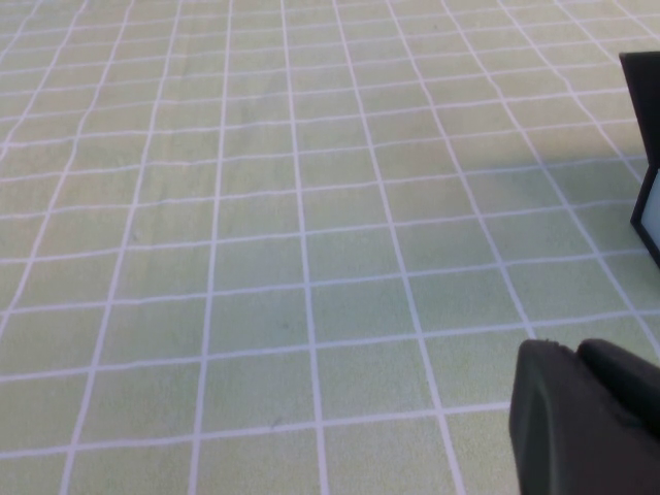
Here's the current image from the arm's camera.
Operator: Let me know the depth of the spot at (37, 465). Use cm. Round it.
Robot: 24cm.
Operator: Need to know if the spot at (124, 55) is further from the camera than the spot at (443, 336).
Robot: Yes.
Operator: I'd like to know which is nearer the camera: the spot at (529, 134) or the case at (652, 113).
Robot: The case at (652, 113).
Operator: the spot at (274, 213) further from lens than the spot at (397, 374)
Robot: Yes.
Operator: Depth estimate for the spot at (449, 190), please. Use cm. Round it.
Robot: 36cm.
